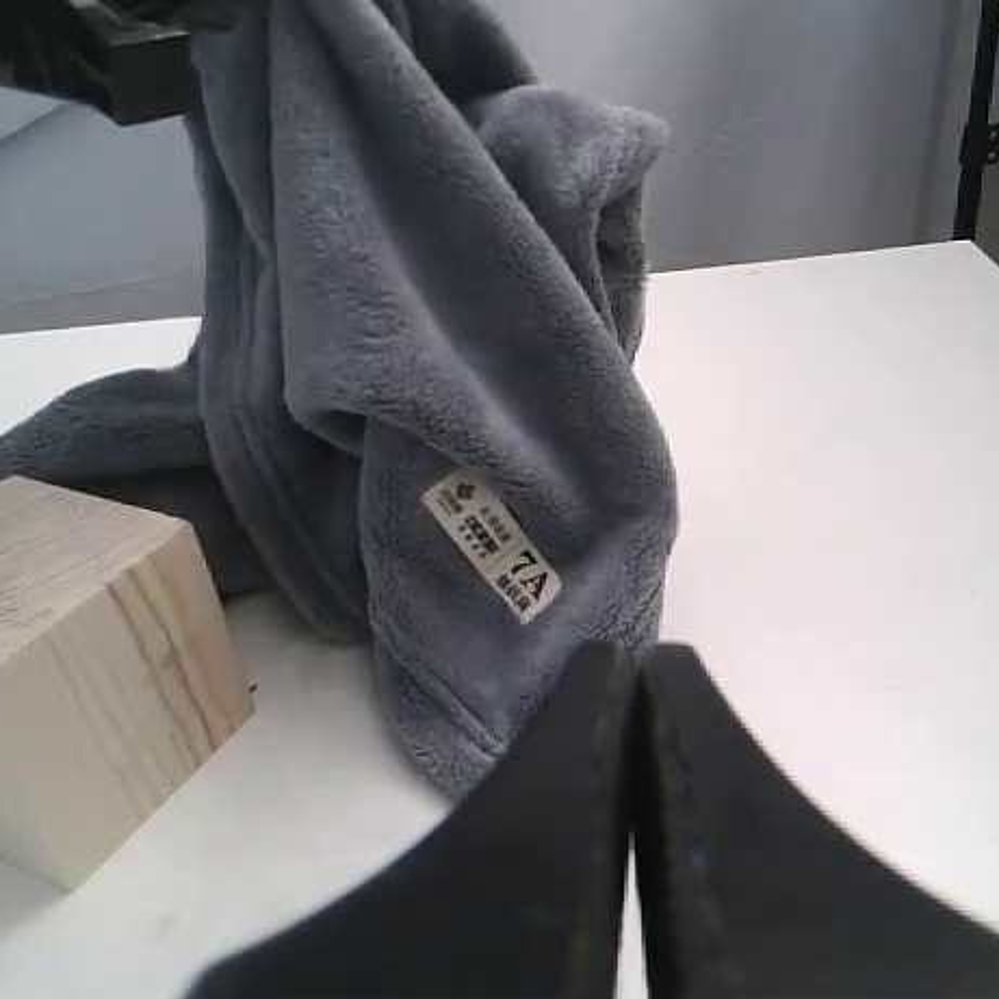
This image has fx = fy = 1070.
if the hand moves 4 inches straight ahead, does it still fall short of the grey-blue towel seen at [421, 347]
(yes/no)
yes

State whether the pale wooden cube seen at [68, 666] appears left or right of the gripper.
left

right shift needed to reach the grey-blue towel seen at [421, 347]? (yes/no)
no

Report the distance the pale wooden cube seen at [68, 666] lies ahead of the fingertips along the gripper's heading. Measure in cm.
15.2 centimetres

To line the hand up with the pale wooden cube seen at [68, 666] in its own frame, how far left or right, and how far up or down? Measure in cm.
left by 14.7 centimetres and down by 7.4 centimetres

